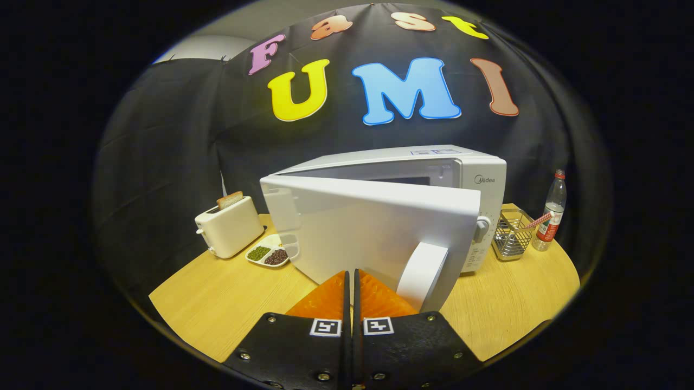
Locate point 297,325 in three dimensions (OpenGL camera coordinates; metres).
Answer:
(-0.025, -0.067, -0.061)

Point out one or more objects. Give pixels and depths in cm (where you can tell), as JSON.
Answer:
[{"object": "white microwave", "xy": [477, 179], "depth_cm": 17.9}, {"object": "white toaster", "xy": [230, 226], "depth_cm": 44.7}, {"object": "curved white handle", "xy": [422, 275]}, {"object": "plastic bottle", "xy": [555, 196]}, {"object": "wooden table", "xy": [217, 303]}, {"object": "wire basket", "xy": [512, 235]}]

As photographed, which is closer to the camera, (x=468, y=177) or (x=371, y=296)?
(x=371, y=296)

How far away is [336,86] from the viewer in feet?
1.740

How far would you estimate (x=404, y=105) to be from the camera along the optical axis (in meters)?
0.489

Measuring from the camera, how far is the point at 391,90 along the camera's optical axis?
477 millimetres

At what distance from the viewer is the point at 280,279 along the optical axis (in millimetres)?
344

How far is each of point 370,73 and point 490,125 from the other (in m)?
0.465

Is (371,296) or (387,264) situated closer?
(371,296)

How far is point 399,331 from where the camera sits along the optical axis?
0.186 ft

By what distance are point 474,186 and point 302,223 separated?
0.227 m

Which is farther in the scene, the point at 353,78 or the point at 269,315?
the point at 353,78

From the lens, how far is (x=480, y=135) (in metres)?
0.429

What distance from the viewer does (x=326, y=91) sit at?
0.547 meters

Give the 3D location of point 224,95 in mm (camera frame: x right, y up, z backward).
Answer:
(-731, 701, -623)

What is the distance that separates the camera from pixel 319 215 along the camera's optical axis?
0.606ft

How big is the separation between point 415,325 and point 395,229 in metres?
0.079

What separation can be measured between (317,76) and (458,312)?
904mm
